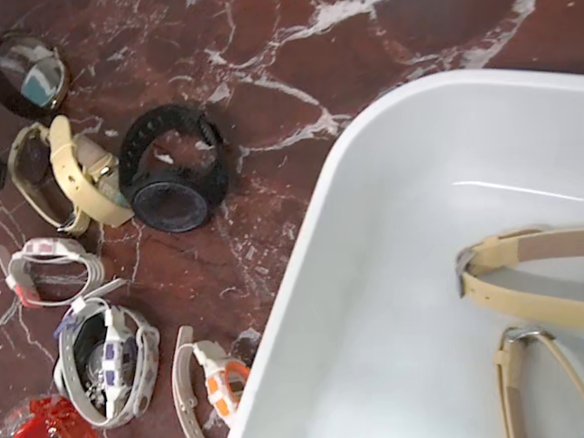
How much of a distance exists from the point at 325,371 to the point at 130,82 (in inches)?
9.01

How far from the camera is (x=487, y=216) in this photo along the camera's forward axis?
291 millimetres

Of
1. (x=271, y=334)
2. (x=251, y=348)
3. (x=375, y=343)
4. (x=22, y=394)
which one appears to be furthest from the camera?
(x=22, y=394)

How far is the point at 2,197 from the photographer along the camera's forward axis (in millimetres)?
399

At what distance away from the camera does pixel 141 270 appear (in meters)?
0.342

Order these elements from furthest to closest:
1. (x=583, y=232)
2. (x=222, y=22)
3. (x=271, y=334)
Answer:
1. (x=222, y=22)
2. (x=583, y=232)
3. (x=271, y=334)

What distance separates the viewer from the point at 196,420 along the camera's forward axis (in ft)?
0.985

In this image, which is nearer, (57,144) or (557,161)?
(557,161)

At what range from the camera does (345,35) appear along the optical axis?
355 mm

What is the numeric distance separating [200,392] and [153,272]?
0.075m

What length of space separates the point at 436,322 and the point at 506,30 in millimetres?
142

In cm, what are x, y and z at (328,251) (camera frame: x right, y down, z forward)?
(1.4, 1.4, 26.2)

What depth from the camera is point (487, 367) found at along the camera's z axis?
0.879 feet

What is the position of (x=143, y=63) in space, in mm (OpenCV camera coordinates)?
(-103, -97, 399)

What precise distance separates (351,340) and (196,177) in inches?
4.38

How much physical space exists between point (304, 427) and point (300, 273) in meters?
0.078

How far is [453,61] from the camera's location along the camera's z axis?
329mm

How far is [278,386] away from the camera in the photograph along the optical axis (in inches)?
9.67

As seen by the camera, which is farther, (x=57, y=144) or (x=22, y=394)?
(x=22, y=394)

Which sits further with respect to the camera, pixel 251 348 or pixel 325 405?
pixel 251 348

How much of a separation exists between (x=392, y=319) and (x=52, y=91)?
0.904ft

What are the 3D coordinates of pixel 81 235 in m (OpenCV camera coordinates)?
(-0.138, 0.010, 0.365)

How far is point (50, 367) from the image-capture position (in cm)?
33.8
